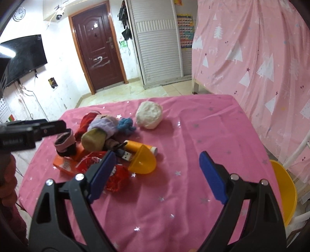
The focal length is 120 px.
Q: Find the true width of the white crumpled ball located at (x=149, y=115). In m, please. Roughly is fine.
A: ~0.05 meters
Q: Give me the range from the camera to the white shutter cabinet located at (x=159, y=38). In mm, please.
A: ~1618 millimeters
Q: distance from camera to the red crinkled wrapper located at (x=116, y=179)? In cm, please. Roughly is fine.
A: ~13 centimeters
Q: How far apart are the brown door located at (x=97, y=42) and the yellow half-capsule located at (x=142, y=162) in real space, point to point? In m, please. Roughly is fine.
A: ~2.72 meters
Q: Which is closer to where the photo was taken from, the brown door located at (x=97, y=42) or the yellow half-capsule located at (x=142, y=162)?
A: the yellow half-capsule
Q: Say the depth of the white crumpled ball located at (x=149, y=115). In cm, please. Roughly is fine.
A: ~22 centimeters
